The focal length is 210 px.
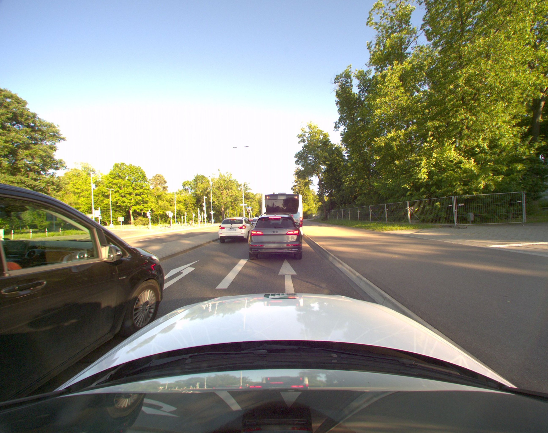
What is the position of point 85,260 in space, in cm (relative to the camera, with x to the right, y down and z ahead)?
(-193, 45, 206)

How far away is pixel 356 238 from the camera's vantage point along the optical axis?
10963mm

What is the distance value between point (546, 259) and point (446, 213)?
12.6 metres

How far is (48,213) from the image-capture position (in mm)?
1856

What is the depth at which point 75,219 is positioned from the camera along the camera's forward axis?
2042mm

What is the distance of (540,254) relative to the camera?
210 inches

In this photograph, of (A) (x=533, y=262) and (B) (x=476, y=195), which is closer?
(A) (x=533, y=262)

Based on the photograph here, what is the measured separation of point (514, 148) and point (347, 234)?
15.2m

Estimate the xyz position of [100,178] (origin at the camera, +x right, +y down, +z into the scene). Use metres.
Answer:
(-62.66, -12.90, 72.34)

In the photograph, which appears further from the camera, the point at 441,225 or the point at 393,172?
the point at 393,172

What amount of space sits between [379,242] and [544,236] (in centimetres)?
585

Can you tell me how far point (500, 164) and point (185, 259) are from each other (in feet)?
67.0

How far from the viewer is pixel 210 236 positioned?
15.5 metres

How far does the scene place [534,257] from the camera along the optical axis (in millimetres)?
5046

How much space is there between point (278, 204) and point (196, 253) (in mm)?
5580

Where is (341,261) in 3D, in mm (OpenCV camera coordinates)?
(1826, 1317, 5867)

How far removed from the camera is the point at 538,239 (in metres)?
7.37

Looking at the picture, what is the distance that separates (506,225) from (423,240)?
917 cm

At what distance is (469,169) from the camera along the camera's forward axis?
13245mm

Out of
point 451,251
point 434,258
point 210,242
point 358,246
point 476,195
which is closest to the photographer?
point 434,258

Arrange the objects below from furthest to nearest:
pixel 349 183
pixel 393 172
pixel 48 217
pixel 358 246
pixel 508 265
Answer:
pixel 349 183 > pixel 393 172 > pixel 358 246 > pixel 508 265 > pixel 48 217

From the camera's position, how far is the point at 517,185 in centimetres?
1426

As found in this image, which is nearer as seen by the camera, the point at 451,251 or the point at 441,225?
the point at 451,251
